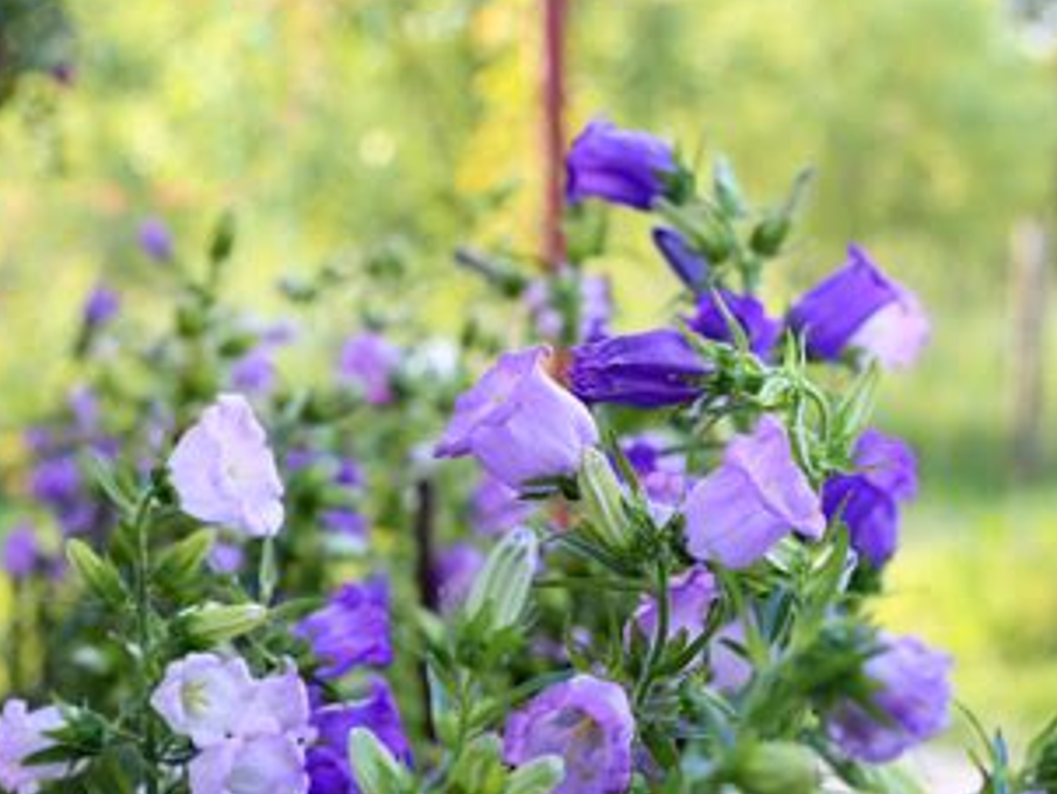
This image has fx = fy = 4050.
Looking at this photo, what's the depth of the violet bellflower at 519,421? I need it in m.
1.3 m
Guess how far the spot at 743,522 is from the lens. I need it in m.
1.3 m
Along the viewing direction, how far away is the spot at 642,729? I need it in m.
1.3 m
